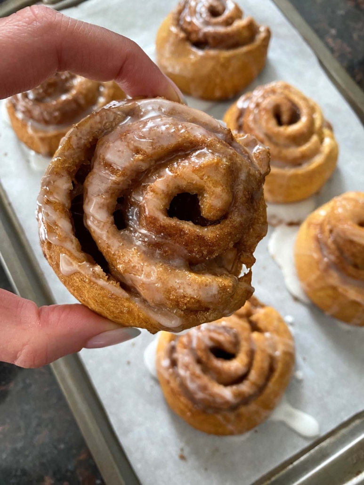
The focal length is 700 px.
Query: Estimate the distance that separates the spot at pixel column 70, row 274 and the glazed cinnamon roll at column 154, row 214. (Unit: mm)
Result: 35 mm
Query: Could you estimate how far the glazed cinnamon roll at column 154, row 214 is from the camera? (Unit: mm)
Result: 224 mm
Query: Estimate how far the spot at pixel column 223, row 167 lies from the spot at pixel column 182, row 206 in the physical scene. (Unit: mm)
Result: 24 mm
